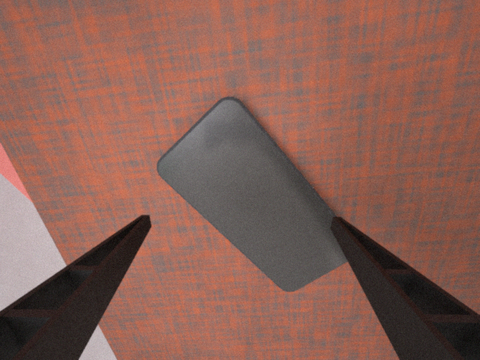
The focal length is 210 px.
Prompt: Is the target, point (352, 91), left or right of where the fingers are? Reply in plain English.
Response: To line up with point (352, 91), the gripper must shift right.

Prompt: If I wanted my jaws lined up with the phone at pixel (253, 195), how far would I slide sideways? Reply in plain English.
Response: In the left-right direction, the phone at pixel (253, 195) is displaced from the claw by 0.3 inches right.

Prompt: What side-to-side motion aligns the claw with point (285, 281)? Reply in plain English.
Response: Lining my fingers up with point (285, 281) takes a sideways move of 1.5 inches right.

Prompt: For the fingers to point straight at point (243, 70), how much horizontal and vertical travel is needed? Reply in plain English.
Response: To center point (243, 70) on the tool axis, the gripper moves 0.0 inches right and 2.3 inches up.

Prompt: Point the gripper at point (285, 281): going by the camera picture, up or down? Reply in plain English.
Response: As shown by the wrist cam, the gripper reaches point (285, 281) in aim by moving down.

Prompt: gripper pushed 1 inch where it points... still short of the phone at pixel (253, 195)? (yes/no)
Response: yes

